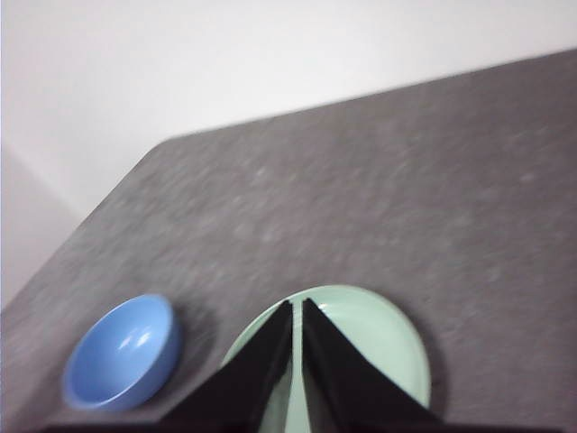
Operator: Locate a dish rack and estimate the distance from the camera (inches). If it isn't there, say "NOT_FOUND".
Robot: NOT_FOUND
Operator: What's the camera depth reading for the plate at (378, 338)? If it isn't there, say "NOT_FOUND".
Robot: 14.8 inches
